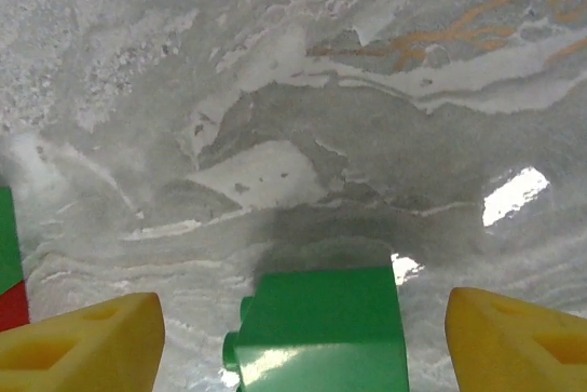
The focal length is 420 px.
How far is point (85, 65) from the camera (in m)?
0.116
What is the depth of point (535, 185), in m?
0.109
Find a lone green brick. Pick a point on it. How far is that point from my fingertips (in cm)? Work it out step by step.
Where the fingertips would meet: at (306, 311), depth ≈ 9.3 cm
Lone green brick: at (322, 336), depth ≈ 9.4 cm
Forward = object depth - fingertip depth = 9.4 - 9.3 = 0.1 cm
Right of the fingertips ≈ 0.4 cm
Down from the fingertips ≈ 0.6 cm
Straight-line distance = √(forward² + right² + down²) = √(0.1² + 0.4² + 0.6²) = 0.7 cm
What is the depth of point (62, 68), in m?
0.117
